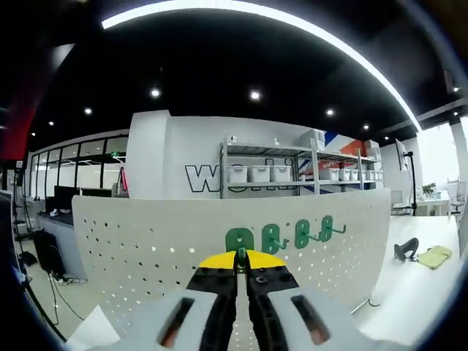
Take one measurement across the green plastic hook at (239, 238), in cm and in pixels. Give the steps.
Physical span: about 2.3 cm
Endpoints: (225, 240), (253, 238)
Span in the image = sqrt((253 - 225)^2 + (240 - 238)^2) = 28 px
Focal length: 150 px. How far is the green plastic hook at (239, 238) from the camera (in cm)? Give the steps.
Distance = focal length * physical span / span in the image = 150 * 2.3 / 28 = 12.3 cm
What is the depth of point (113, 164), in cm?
258.4
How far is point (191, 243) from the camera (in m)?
0.174
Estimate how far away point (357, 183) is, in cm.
282.0
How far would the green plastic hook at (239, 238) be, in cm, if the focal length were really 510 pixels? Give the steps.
Distance = focal length * physical span / span in the image = 510 * 2.3 / 28 = 41.9 cm
